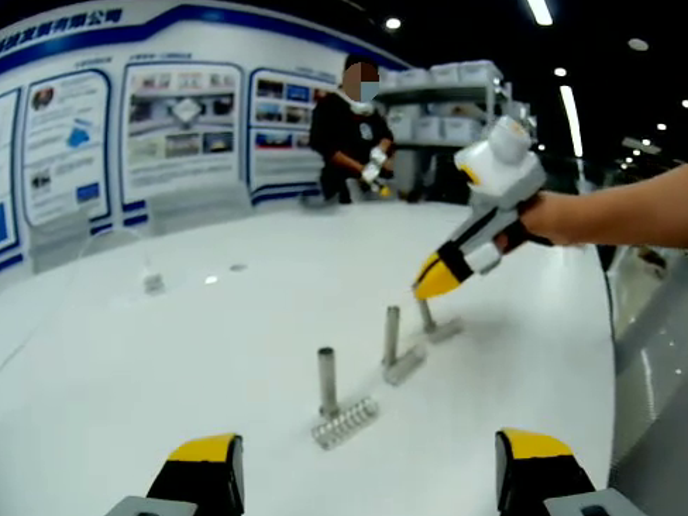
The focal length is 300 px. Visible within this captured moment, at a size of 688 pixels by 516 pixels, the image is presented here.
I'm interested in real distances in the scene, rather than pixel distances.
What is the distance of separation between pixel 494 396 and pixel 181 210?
3.655ft

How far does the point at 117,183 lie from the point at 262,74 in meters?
1.39

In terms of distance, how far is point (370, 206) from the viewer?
4.715 feet

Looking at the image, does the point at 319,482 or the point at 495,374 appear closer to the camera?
the point at 319,482

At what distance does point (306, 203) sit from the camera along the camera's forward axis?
1144 millimetres

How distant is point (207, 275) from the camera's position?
1.661 feet

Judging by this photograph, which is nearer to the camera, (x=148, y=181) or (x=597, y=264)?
(x=597, y=264)

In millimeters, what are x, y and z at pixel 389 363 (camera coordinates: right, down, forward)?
(42, 97, 262)

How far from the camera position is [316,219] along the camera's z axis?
3.469 ft

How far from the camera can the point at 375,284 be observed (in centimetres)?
46.2

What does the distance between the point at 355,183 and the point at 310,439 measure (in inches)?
59.27

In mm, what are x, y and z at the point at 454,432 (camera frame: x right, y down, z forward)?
(80, 126, 181)

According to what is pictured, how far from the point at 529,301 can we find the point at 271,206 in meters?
2.32

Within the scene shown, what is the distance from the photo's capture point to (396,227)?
93.3cm

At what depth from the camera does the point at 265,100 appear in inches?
85.39

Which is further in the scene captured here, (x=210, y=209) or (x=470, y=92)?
(x=470, y=92)

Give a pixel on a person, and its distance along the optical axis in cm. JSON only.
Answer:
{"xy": [357, 126], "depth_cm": 146.7}

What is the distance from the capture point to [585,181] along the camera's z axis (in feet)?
12.79
